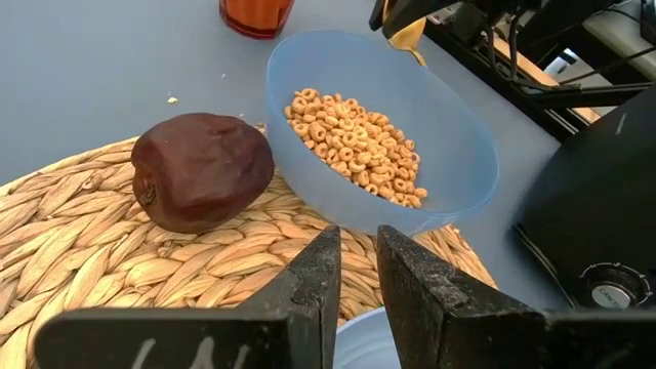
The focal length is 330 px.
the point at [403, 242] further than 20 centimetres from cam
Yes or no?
No.
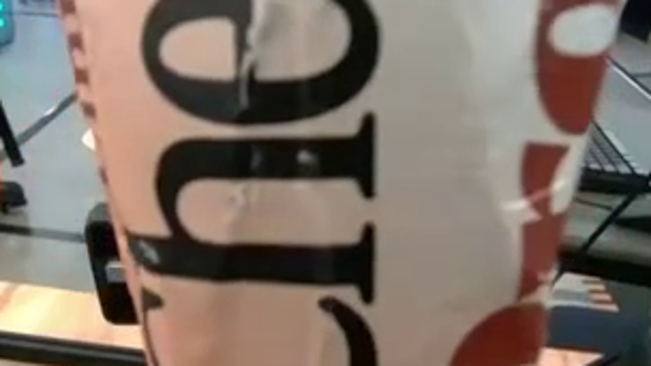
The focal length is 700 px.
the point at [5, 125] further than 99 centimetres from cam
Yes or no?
Yes.
